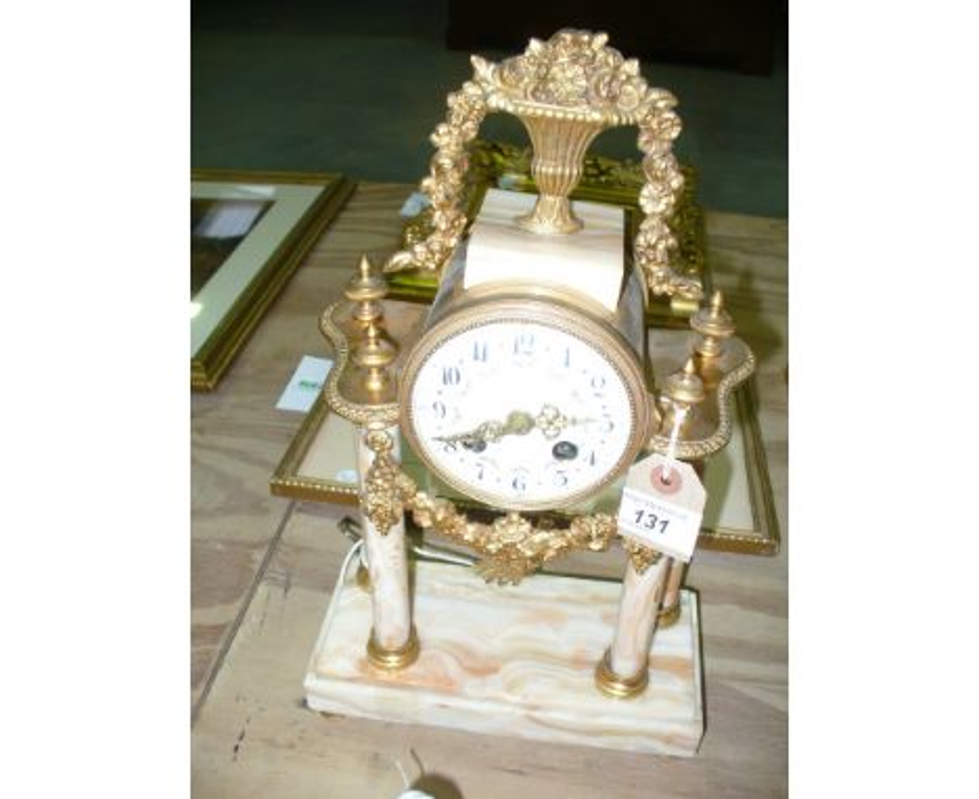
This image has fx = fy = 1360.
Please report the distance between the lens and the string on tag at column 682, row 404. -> 0.530 m
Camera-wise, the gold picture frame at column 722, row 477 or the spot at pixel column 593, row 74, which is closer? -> the spot at pixel column 593, row 74
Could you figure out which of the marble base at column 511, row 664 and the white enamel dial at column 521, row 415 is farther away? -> the marble base
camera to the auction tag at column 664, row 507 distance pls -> 0.535 m
